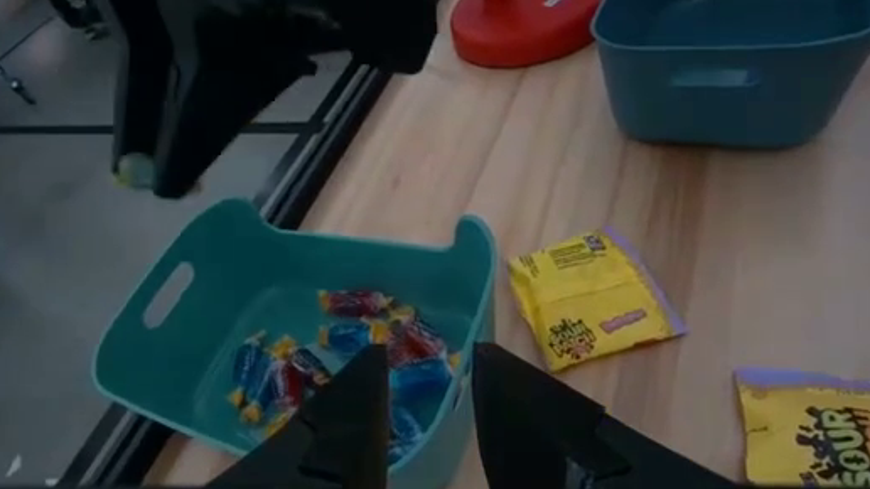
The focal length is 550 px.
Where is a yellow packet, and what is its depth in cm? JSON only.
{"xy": [596, 311], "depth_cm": 29.3}
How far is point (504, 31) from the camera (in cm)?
47.1
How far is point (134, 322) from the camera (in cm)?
31.6
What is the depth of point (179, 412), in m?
0.331
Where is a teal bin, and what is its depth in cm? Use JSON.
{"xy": [737, 53], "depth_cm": 28.1}
